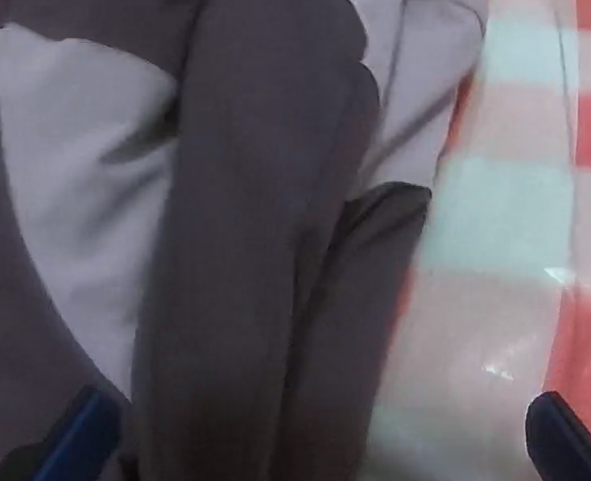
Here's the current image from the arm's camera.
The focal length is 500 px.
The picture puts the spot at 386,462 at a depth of 0.144 m.
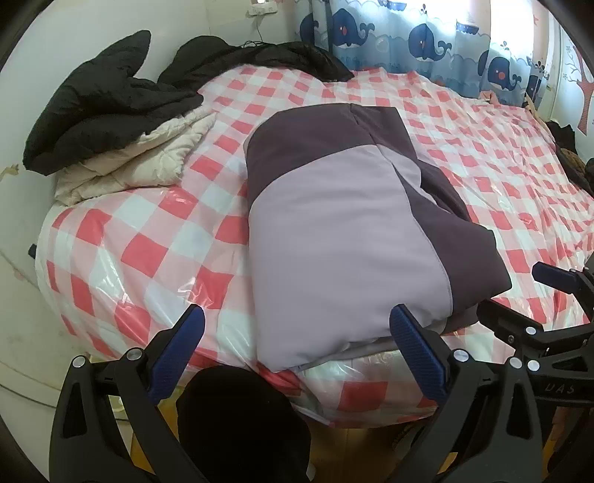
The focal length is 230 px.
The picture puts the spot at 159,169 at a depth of 0.311 m.
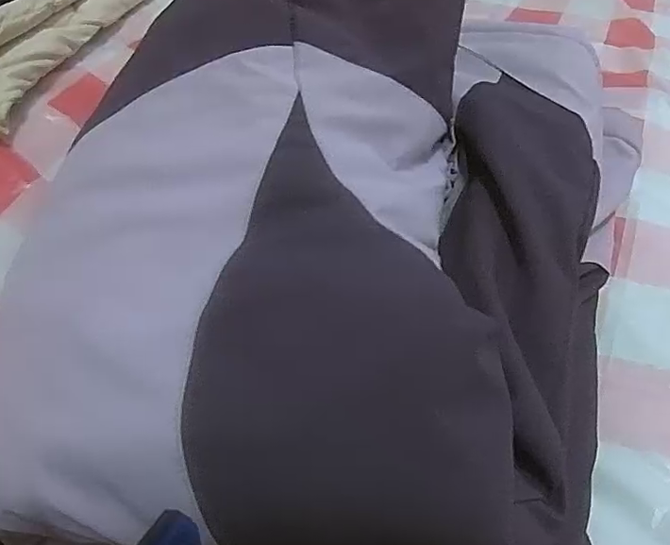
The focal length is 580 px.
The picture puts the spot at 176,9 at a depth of 0.303 m.
